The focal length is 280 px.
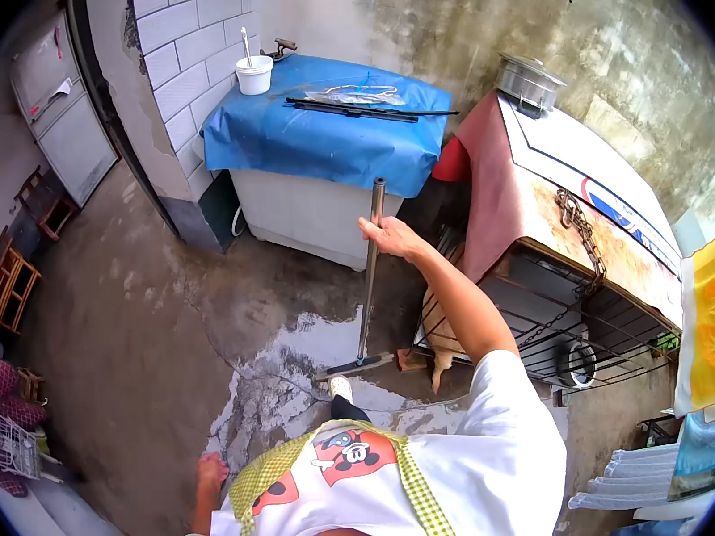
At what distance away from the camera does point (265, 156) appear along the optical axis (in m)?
0.808

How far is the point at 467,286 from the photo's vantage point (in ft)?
1.232

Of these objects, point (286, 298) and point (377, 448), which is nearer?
point (377, 448)

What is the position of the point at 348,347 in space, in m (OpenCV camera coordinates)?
(-0.042, 0.395, 1.329)

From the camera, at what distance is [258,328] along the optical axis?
1.264 metres

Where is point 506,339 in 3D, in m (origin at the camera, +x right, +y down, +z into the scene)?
(0.212, 0.100, 0.340)

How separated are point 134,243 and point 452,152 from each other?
191.1cm

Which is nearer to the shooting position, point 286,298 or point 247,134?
point 247,134

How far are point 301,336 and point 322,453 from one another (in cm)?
106.5

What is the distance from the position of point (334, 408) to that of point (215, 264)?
993 mm

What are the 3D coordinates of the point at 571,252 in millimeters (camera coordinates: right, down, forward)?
(462, -39, 460)

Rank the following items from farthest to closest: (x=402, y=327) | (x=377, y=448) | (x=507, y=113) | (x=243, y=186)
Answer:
(x=402, y=327) > (x=243, y=186) > (x=507, y=113) > (x=377, y=448)

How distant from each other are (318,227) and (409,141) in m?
0.604

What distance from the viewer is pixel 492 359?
30.1cm

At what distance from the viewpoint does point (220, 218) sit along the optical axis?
4.150 feet

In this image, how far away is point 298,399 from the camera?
3.815 ft

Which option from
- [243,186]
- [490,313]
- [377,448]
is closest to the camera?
[377,448]

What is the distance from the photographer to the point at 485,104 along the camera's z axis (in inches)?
34.78

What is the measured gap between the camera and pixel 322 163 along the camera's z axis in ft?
2.564

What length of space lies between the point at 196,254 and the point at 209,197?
1.396ft

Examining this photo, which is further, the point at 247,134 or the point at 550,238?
the point at 247,134

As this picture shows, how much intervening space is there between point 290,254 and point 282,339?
479mm

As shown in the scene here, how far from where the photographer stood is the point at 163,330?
111.9 centimetres
